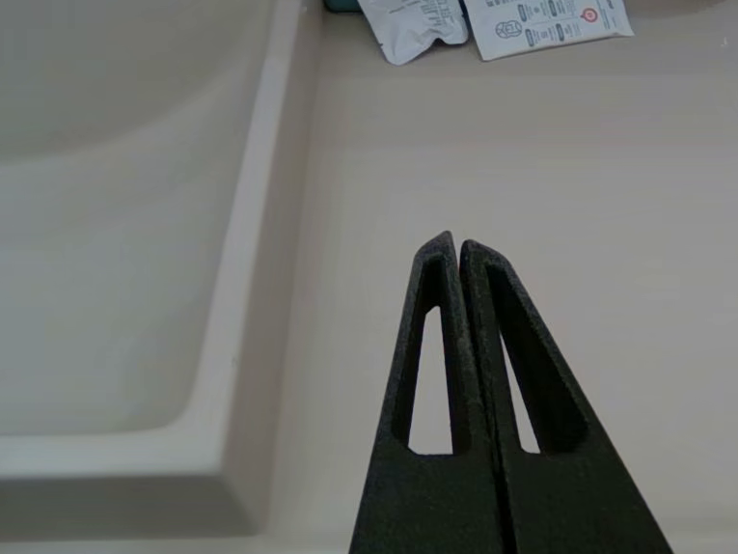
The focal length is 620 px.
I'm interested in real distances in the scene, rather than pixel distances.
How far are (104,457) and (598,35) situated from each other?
0.421 meters

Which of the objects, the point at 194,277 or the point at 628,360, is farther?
the point at 194,277

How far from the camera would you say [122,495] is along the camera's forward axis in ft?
0.746

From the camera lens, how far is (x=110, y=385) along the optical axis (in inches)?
13.47

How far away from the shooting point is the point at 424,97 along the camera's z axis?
41.6cm

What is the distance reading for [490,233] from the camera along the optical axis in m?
0.341

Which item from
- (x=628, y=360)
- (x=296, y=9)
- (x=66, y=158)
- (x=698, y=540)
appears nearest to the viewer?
(x=698, y=540)

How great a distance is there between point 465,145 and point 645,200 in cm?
11.3

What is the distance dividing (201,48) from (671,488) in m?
0.387

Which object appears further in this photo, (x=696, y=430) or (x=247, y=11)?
(x=247, y=11)

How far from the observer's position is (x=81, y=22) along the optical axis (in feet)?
1.391

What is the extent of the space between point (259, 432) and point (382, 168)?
0.186 meters

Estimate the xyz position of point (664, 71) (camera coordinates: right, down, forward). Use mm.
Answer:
(209, -146, 422)

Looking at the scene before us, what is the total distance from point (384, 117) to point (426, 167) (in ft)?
0.182

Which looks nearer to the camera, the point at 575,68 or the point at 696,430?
the point at 696,430

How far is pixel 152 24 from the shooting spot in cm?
42.2

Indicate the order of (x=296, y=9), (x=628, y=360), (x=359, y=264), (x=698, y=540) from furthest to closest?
(x=296, y=9), (x=359, y=264), (x=628, y=360), (x=698, y=540)

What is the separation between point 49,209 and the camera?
1.455ft

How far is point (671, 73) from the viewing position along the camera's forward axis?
0.420 m

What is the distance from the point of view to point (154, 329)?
0.355 metres

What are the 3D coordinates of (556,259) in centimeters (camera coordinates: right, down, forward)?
(10.1, -1.0, 32.6)

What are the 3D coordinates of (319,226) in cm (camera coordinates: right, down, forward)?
(-2.7, -2.8, 35.2)

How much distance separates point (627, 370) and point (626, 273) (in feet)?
0.193
